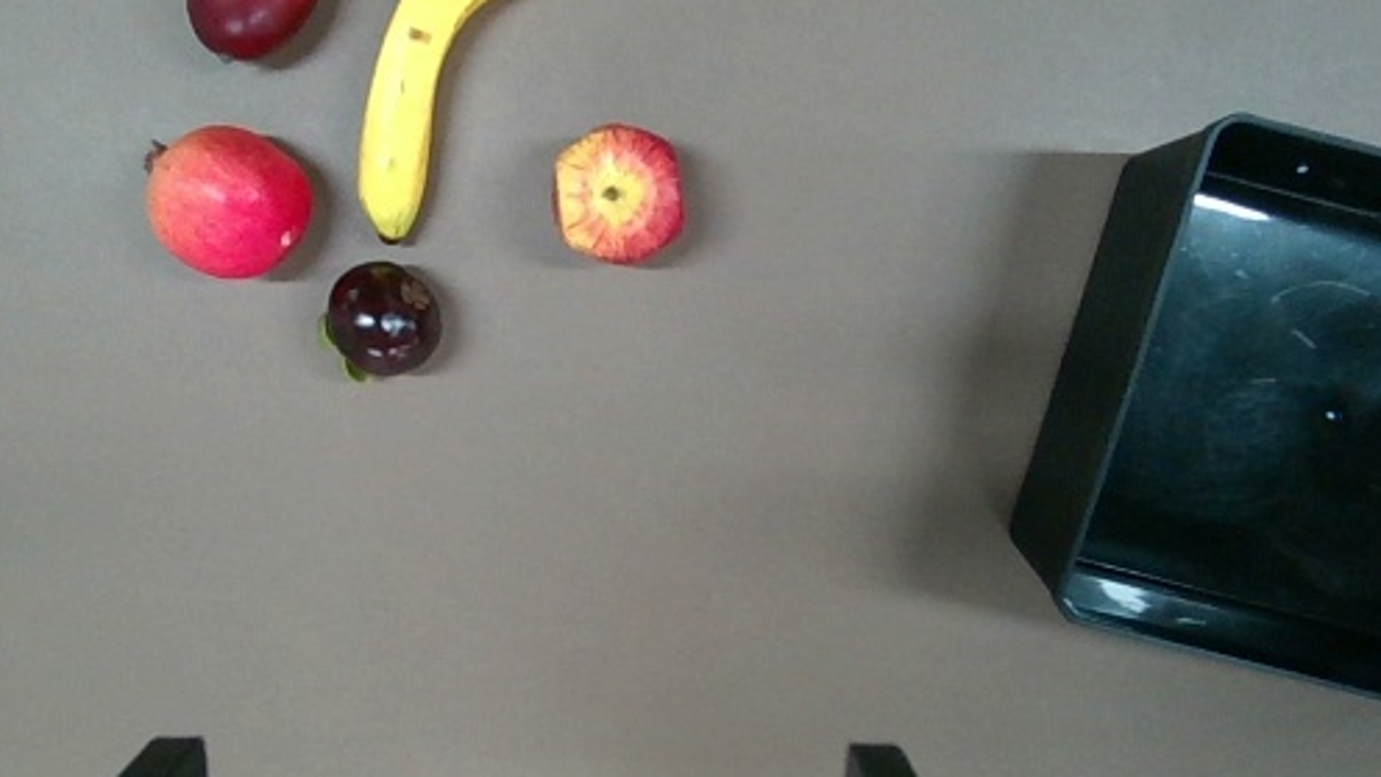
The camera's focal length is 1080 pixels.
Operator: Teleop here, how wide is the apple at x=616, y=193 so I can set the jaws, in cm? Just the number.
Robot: 6.2
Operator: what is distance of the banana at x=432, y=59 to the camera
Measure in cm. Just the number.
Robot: 54.6
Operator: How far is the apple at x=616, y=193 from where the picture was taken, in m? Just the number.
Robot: 0.524
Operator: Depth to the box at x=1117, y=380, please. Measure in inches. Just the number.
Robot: 19.9
